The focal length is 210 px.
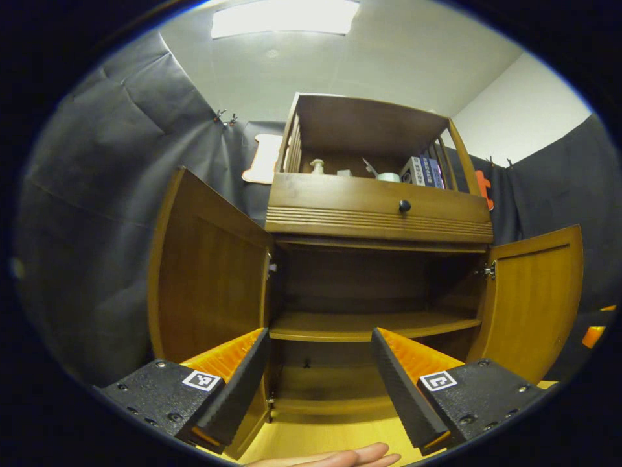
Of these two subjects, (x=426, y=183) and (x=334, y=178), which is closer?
(x=334, y=178)

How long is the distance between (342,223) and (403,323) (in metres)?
0.344

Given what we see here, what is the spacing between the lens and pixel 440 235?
0.384 m

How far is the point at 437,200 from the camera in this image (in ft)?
1.346

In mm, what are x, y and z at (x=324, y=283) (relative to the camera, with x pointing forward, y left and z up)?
(700, -47, -198)

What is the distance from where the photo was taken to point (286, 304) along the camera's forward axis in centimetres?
69.4

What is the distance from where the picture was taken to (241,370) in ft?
0.256

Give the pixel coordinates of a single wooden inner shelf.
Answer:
(356, 323)

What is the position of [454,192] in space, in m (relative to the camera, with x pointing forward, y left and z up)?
(0.417, -0.355, 0.119)

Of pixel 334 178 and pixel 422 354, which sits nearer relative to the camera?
pixel 422 354

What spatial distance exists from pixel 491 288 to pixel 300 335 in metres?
0.468

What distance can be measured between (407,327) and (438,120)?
782 millimetres

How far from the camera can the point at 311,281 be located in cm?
70.4

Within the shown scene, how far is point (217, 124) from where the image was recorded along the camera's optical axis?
854 millimetres

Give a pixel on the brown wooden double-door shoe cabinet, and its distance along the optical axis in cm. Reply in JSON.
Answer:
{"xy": [374, 214], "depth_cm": 39.9}

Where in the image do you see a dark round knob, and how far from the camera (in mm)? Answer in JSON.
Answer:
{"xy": [404, 206], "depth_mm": 386}

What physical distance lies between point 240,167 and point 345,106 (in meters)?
0.546

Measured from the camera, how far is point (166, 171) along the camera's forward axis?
57.2 cm

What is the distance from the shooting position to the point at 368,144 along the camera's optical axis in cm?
77.7
